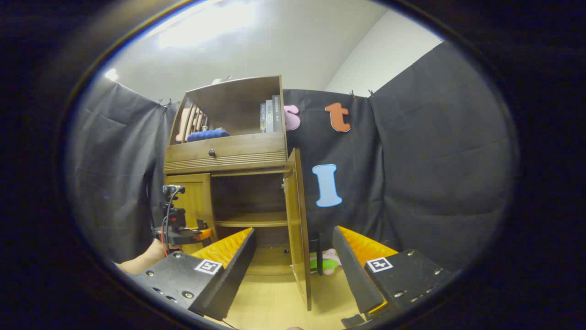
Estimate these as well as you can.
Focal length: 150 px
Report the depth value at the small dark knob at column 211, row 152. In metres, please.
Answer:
Roughly 0.489m from the viewpoint.
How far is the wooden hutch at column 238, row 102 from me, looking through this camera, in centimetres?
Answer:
It's 85.2cm away.
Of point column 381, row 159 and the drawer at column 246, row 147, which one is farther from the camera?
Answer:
It would be point column 381, row 159.
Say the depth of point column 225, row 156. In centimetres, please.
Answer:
50.8cm from the camera.
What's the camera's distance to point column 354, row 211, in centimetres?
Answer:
The depth is 91.7cm.
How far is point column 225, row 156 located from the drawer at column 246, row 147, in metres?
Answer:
It's about 0.091m.
